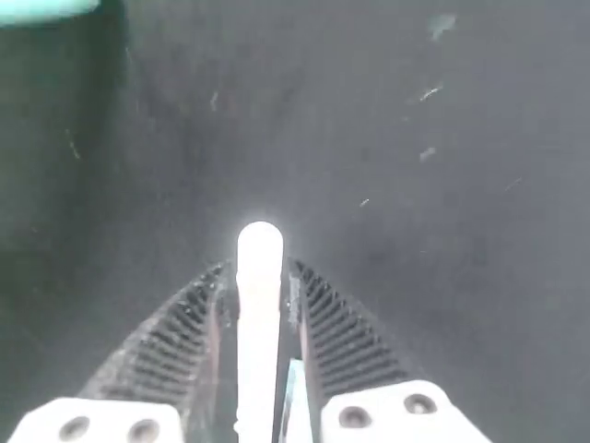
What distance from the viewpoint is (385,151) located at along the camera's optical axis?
0.210 m

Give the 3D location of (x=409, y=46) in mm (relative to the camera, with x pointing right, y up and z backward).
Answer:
(51, 87, -207)

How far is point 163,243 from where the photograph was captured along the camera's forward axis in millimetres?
195

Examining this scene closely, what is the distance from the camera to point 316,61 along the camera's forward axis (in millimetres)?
200

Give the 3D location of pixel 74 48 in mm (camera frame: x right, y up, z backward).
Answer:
(-101, 75, -180)

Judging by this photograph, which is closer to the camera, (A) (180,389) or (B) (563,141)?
(A) (180,389)

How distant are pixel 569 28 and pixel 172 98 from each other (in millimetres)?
210

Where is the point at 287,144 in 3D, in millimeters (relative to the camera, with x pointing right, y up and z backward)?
(-10, 38, -201)

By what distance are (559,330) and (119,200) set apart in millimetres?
244

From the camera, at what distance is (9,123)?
17.8 cm

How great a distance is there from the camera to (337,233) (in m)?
0.209

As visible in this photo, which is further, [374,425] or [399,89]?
[399,89]

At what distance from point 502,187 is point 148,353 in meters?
0.198

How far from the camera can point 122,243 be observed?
7.51 inches

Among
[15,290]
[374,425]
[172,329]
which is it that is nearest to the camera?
[374,425]

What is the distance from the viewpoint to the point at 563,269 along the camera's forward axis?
235 mm

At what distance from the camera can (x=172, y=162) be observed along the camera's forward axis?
19.2 centimetres

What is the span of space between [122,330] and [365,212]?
12.9cm

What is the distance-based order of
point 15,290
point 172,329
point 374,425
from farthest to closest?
1. point 15,290
2. point 172,329
3. point 374,425

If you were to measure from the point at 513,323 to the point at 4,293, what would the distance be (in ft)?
0.831

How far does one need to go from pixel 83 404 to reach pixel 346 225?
15.0cm

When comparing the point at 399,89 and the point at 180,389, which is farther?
the point at 399,89

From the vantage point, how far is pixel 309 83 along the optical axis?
0.656 ft
